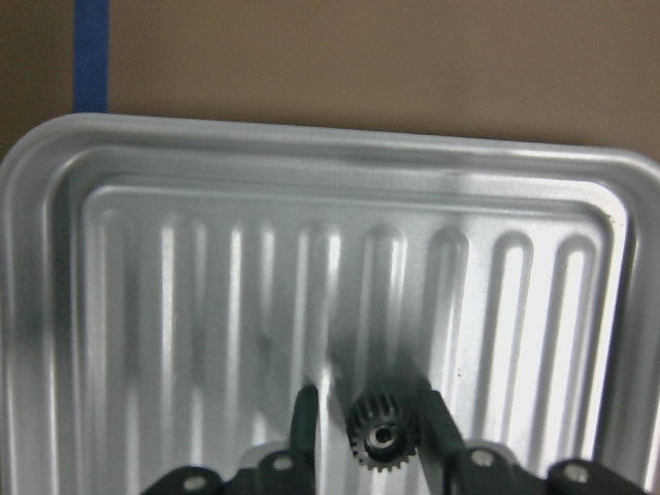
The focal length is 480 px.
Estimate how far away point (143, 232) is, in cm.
14.2
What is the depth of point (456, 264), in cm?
14.8
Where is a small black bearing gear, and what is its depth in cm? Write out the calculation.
Position in the image: (382, 425)
Endpoints: (382, 393), (382, 470)
Size in pixels = 470 - 393 = 77 px
Actual size ≈ 2.2 cm
Distance from the camera = focal length × actual size / size in pixels = 480 × 2.2 / 77 = 13.7 cm
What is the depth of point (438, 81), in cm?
14.3
